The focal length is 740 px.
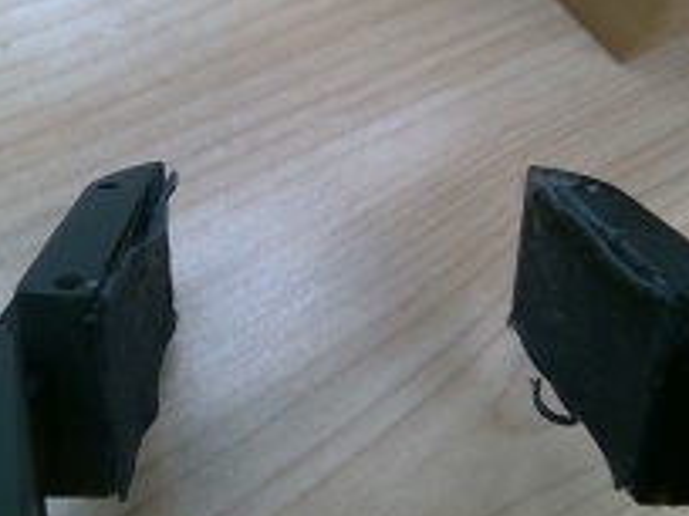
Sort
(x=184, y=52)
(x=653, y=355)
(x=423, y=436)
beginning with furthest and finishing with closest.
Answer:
(x=184, y=52)
(x=423, y=436)
(x=653, y=355)

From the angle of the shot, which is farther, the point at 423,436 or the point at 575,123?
the point at 575,123

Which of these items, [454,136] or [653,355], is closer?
[653,355]

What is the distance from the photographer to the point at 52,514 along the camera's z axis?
0.098 meters

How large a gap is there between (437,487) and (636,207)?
49 millimetres

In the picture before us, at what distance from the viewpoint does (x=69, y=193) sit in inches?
4.65

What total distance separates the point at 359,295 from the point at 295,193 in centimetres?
2.1

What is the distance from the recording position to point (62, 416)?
0.229ft

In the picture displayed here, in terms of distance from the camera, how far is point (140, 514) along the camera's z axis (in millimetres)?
100

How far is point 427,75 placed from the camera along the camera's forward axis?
0.143m

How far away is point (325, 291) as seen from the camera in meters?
0.119

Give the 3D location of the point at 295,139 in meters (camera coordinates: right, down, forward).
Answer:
(-0.009, -0.021, 0.131)

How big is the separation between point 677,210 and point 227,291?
8.3 centimetres

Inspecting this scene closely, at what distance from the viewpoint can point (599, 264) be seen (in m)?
0.083

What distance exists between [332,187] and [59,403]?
69mm

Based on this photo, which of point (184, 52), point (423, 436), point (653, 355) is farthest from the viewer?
point (184, 52)

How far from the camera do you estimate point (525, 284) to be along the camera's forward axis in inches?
4.02

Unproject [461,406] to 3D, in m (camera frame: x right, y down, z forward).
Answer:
(0.017, 0.022, 0.115)

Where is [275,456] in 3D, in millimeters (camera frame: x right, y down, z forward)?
(-10, 28, 107)

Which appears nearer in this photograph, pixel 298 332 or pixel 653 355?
pixel 653 355

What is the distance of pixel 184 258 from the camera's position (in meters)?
0.117

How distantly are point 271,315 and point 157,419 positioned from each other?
2.4 cm
